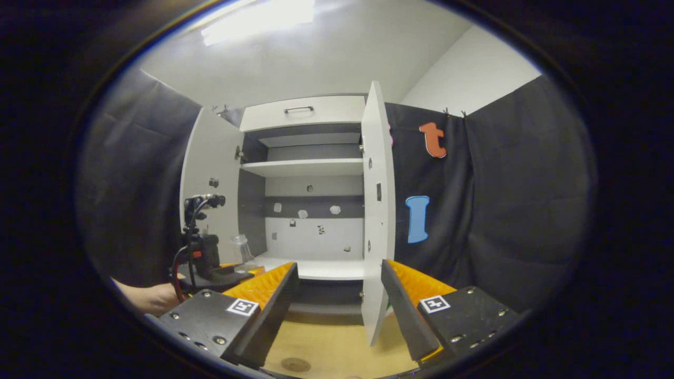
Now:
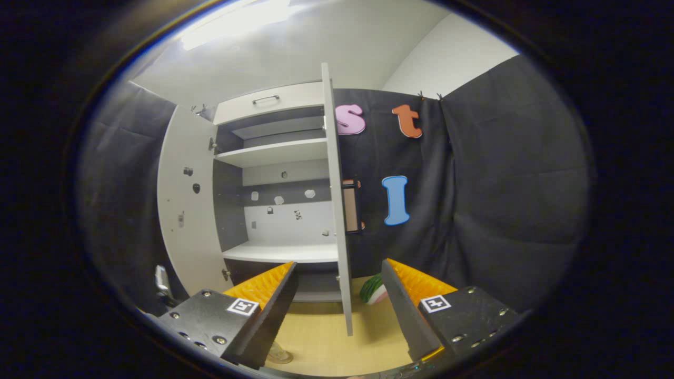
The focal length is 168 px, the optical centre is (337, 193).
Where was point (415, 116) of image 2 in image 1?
[440, 134]
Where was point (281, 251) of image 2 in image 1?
[301, 265]
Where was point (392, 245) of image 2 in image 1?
[407, 262]
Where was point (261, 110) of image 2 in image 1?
[294, 121]
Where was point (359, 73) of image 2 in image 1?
[381, 84]
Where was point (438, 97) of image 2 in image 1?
[462, 114]
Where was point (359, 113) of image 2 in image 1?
[388, 130]
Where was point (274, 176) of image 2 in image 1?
[299, 188]
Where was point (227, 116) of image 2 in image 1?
[255, 123]
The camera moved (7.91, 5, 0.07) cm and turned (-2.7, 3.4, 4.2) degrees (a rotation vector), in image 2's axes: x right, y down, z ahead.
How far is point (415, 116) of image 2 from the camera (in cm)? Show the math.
Match in image 1: (440, 134)
Lens distortion: too large to triangulate
Depth ≈ 91.5 cm
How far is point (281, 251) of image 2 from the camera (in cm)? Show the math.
Match in image 1: (301, 265)
Lens distortion: too large to triangulate
Depth ≈ 66.0 cm
